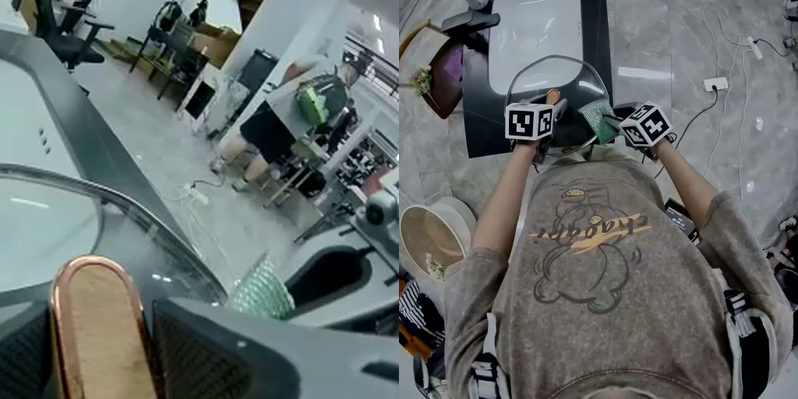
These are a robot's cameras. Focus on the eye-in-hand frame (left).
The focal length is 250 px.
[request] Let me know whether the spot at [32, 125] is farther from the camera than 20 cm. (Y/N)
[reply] Y.
